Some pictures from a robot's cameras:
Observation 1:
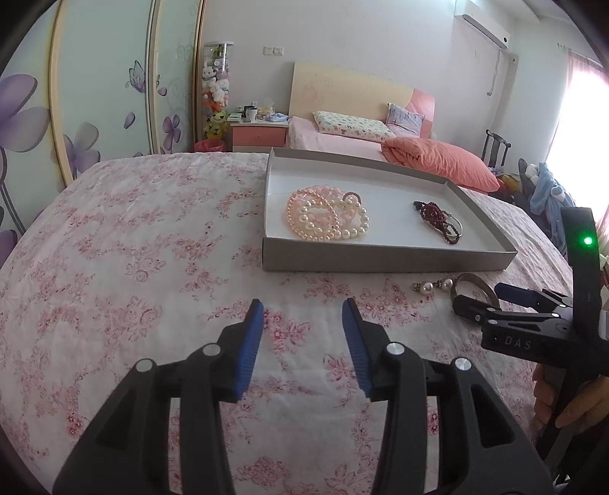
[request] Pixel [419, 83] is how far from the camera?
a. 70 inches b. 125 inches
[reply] a
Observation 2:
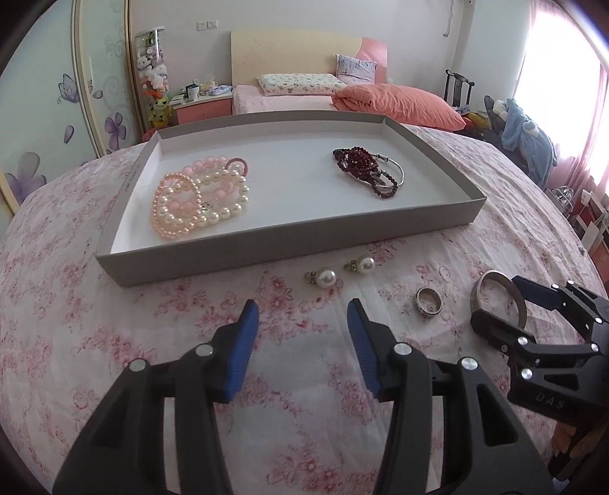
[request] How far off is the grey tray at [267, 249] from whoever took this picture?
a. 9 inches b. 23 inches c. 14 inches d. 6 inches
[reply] d
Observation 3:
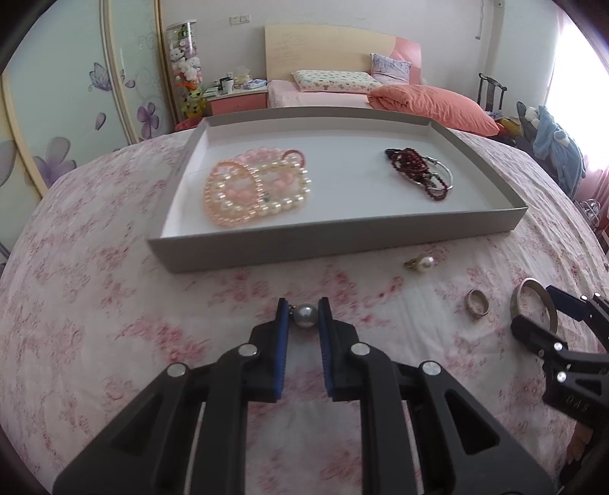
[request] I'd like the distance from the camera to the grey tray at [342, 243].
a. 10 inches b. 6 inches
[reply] b
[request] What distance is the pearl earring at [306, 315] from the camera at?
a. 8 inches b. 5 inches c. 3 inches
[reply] b
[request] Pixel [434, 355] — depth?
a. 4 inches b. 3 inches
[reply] a
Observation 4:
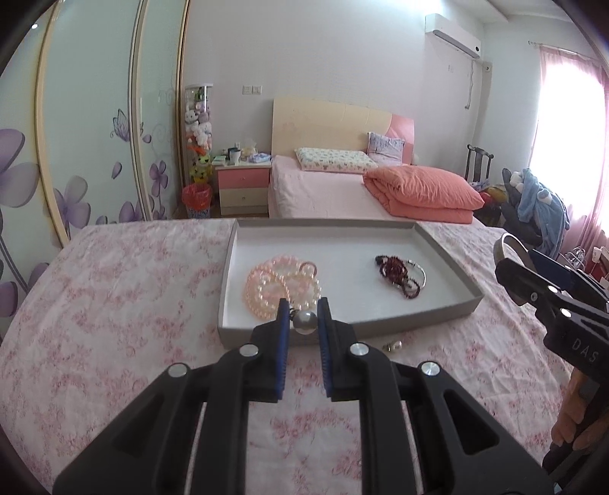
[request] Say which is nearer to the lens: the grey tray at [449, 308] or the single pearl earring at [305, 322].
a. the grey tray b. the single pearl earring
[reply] b
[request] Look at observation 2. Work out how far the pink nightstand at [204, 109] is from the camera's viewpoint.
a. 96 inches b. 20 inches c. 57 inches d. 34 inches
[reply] c
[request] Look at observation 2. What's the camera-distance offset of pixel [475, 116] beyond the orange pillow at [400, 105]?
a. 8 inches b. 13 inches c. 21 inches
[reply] c
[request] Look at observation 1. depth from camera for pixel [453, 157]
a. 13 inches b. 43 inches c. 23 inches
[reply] b
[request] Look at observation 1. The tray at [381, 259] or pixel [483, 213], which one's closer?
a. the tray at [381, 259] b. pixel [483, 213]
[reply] a
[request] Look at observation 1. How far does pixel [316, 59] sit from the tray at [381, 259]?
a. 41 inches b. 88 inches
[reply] b
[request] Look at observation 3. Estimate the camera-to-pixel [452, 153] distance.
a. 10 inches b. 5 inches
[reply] a
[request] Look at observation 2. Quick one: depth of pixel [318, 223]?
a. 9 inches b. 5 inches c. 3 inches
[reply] b
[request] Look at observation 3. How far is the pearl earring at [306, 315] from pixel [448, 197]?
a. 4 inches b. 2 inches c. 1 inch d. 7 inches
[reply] d
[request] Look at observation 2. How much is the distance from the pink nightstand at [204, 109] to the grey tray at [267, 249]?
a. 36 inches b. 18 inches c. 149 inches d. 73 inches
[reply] d
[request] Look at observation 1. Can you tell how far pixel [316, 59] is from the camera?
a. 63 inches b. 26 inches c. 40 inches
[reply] a
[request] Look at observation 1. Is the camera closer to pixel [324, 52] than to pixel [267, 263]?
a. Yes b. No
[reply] b
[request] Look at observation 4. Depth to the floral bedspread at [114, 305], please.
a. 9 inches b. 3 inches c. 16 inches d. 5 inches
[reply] a
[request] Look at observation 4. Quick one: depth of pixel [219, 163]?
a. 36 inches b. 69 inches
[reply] b
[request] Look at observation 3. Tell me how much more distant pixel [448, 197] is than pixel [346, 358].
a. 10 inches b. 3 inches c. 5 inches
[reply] c
